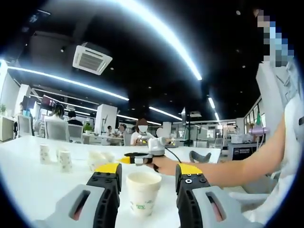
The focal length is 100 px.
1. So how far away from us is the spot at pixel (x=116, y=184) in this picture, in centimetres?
6.9
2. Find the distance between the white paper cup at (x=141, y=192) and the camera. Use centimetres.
14.1
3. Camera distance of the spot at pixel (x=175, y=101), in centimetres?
425.7
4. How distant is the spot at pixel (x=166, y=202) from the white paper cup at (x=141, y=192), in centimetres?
13.4
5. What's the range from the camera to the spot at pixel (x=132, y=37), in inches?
58.6
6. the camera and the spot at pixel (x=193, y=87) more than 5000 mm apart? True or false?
false
